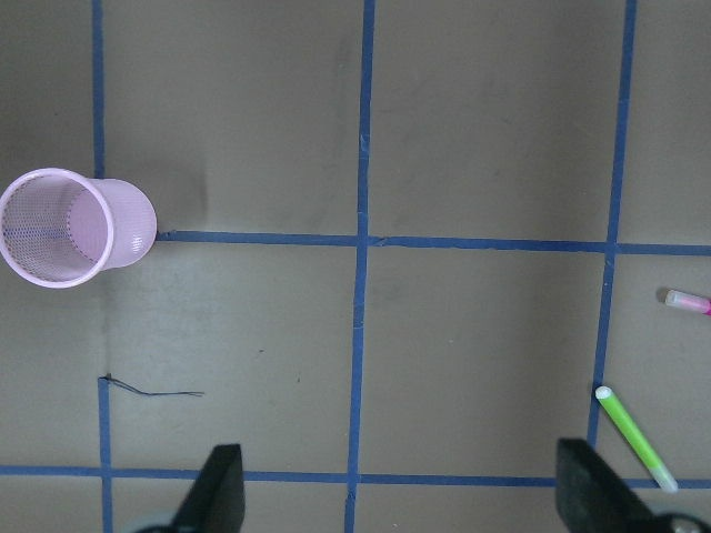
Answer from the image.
3D distance between the spot at (587,458) and the spot at (124,515): 53.0 cm
distance camera to the spot at (221,103): 47.1 cm
camera depth of the spot at (163,223): 48.3 cm
depth excess of the spot at (688,449) over the spot at (587,458): 39.1 cm
distance from camera to the spot at (124,515): 51.8 cm
measured depth of the spot at (87,99): 46.8 cm
